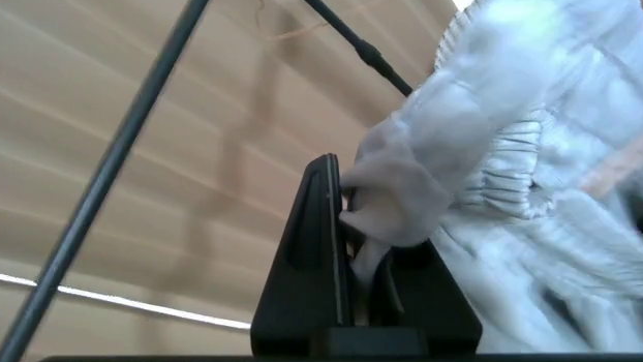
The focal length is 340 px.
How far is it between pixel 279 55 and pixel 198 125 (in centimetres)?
27.7

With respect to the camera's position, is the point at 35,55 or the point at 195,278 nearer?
the point at 35,55

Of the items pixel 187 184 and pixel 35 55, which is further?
pixel 187 184

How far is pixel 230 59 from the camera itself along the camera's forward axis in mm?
758

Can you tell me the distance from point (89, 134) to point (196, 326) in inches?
17.16

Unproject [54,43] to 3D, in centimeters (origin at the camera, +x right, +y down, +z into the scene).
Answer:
(-45.2, -23.2, 56.1)

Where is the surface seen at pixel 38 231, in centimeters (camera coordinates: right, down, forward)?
(-47.0, 8.4, 55.1)

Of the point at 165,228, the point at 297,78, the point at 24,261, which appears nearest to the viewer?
the point at 24,261

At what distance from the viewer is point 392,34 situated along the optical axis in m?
1.126

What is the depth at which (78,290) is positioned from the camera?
0.579m

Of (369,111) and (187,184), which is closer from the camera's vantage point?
(187,184)

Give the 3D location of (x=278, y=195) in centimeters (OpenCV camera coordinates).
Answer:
(-10.6, 3.7, 83.7)

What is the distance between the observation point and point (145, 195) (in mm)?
651

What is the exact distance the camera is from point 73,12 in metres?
0.578

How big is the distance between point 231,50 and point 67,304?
0.592 metres

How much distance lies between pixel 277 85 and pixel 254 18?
0.533 feet

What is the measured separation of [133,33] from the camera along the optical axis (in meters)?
0.639

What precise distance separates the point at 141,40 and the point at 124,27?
0.034 meters

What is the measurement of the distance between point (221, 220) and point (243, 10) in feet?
1.596

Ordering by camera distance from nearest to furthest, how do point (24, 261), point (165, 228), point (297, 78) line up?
point (24, 261)
point (165, 228)
point (297, 78)

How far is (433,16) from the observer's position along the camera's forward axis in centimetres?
128.7

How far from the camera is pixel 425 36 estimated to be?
1249mm

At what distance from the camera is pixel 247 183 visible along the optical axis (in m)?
0.788
